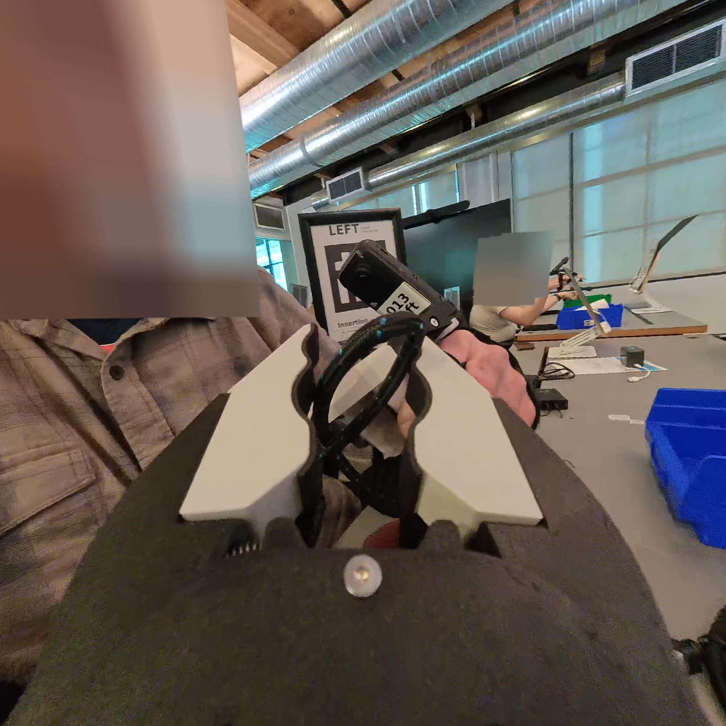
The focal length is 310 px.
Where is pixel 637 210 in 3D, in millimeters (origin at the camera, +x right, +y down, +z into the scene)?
(3433, -1907, 3913)

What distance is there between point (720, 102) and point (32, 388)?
5.896 metres

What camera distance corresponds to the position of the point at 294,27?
277.4 centimetres

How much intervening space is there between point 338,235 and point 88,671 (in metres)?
0.741

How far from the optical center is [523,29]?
7.719 ft

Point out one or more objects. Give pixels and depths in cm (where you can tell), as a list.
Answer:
- grey table [634, 391]: 85.2 cm
- framed sign [328, 281]: 71.1 cm
- blue bin [695, 452]
- small black box [552, 401]: 80.6 cm

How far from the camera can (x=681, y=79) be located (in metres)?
2.938

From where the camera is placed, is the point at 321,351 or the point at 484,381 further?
the point at 321,351

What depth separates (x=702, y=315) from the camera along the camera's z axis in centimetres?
373.7

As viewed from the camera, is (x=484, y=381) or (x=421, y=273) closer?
(x=484, y=381)

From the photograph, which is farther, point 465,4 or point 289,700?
point 465,4

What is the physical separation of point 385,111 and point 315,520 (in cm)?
376.3

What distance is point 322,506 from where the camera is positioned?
1.439 ft

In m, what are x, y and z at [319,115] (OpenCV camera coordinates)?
(-0.537, -3.062, 3.839)

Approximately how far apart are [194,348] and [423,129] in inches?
210.78

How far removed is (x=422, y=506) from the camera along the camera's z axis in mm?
73

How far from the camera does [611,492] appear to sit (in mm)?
405

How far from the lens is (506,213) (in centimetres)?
331.3
